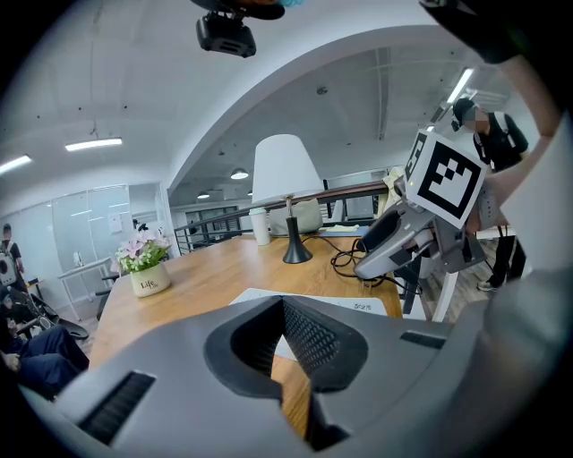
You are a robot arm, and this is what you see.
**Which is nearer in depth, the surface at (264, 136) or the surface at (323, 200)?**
surface at (323, 200)

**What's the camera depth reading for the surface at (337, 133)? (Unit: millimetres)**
3455

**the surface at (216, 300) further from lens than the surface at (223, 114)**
no

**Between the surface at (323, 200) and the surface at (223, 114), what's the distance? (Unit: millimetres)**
1521

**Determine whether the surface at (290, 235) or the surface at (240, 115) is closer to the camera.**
surface at (290, 235)

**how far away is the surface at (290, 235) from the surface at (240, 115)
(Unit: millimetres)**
1712

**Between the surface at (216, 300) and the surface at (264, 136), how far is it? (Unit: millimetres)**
4091

